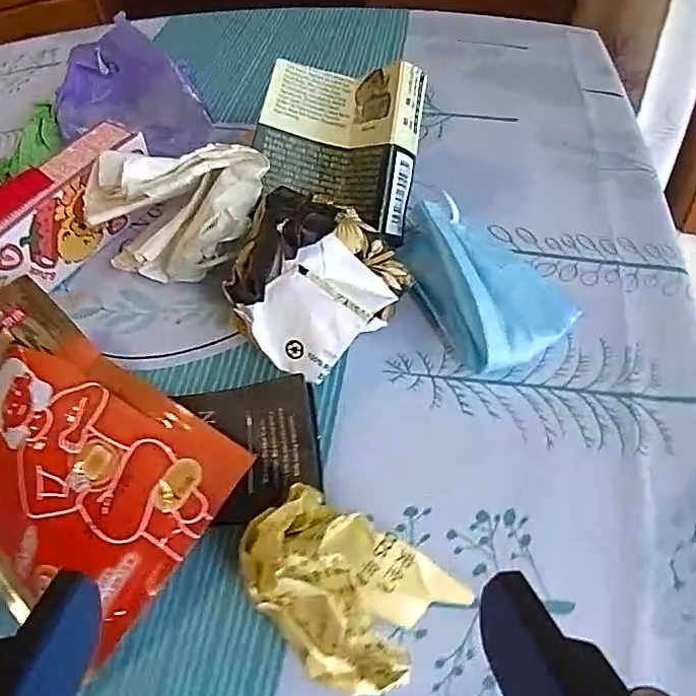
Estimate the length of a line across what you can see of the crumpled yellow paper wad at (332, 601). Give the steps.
Real size ~ 4.8 cm
Opposite edges: (296, 652), (382, 531)
Apparent size = sqrt((382 - 296)**2 + (652 - 531)**2) = 148 px
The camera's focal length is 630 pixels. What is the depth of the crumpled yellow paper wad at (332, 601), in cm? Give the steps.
Distance = focal length * real size / apparent size = 630 * 4.8 / 148 = 20.4 cm
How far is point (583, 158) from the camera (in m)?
0.34
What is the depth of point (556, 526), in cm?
22.6
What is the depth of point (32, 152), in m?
0.35
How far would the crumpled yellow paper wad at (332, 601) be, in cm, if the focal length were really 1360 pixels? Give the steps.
Distance = focal length * real size / apparent size = 1360 * 4.8 / 148 = 44.1 cm
